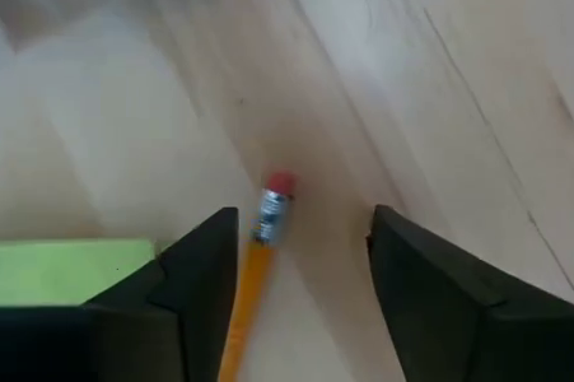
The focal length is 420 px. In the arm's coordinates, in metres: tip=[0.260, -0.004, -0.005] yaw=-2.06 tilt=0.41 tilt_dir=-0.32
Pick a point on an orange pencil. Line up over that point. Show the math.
Orange pencil: at (267, 227)
Going straight down, the gripper lands at: (304, 222)
Error right in the image: about -0.011 m
Error up in the image: about -0.001 m
Image right, in the arm's axes = (cos(yaw), sin(yaw)) = (cos(-2.06), sin(-2.06)) = (-0.470, -0.883)
Image up, in the arm's axes = (-sin(yaw), cos(yaw)) = (0.883, -0.470)
Move = error right * image right + error up * image up = -0.011 * (-0.470, -0.883) + (-0.001) * (0.883, -0.470) = (0.004, 0.010) m
New position = tip + move = (0.260, -0.004) + (0.004, 0.010) = (0.264, 0.006) m
Length of the move = sqrt(0.004^2 + 0.010^2) = 0.011 m
Already lined up (within 0.02 m)? 0.011 < 0.02, so yes
